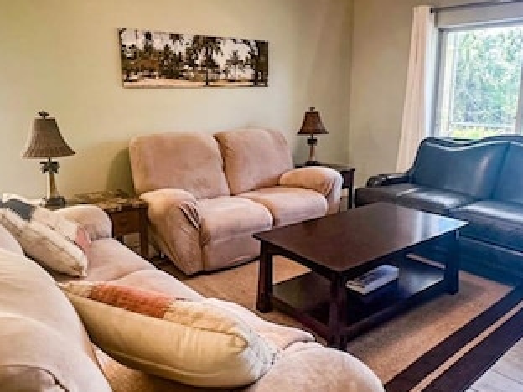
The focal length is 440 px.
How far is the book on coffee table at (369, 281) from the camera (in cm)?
243.9
